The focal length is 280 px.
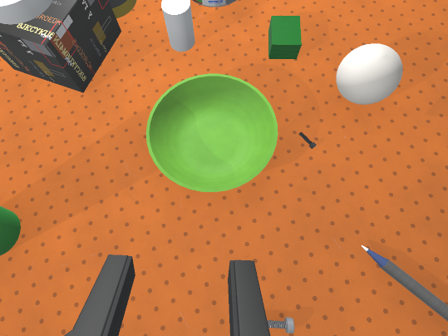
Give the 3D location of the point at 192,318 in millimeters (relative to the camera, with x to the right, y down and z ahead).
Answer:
(-28, 128, 239)

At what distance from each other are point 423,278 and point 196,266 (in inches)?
7.67

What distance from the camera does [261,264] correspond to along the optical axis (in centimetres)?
25.4

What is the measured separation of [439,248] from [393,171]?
0.076 meters

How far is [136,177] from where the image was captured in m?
0.280

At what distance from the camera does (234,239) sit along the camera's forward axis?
26.1cm

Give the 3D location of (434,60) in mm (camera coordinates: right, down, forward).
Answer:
(231, -118, 328)

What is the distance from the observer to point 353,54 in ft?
0.899

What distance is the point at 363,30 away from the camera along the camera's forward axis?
1.126 ft

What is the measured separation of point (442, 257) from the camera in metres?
0.259

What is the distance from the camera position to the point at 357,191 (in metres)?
0.278

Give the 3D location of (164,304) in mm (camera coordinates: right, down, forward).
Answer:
(-52, 118, 242)

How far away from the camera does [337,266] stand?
0.255 metres

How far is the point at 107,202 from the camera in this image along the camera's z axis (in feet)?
0.890
